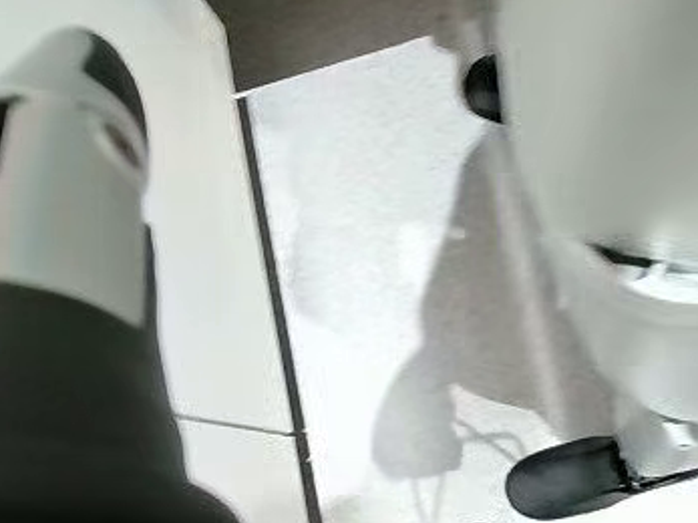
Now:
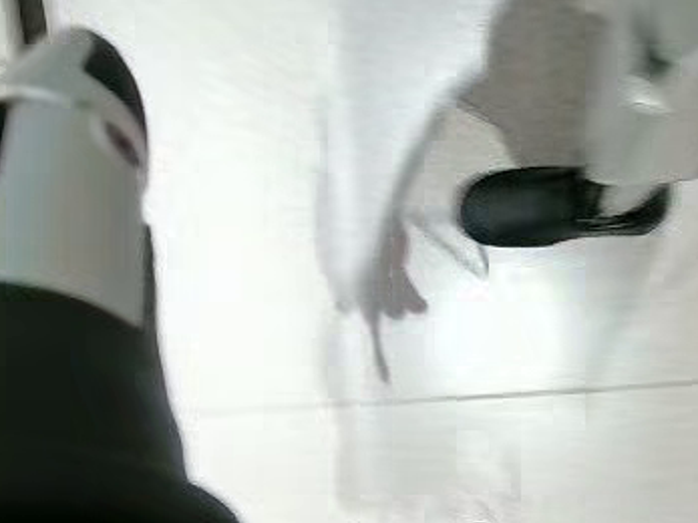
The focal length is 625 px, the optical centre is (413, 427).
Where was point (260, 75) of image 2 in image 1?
[482, 424]
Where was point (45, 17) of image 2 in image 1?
[303, 410]
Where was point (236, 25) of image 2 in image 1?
[458, 388]
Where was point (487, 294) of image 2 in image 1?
out of view
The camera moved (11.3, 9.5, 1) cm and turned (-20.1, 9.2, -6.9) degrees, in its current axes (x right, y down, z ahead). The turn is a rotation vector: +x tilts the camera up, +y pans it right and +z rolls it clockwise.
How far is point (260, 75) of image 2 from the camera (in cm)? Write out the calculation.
Match in image 1: (482, 424)
Lens distortion: too large to triangulate
Estimated depth ≈ 53.8 cm
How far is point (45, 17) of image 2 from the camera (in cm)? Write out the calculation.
Match in image 1: (303, 410)
Lens distortion: too large to triangulate
Estimated depth ≈ 51.5 cm
